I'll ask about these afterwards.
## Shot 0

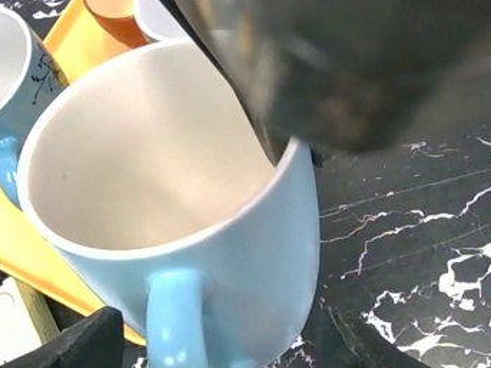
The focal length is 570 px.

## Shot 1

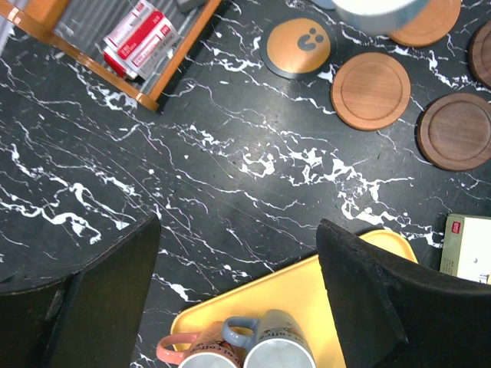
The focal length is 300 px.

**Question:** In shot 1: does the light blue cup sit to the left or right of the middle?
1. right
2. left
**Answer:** 1. right

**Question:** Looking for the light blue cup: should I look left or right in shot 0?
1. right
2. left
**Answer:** 2. left

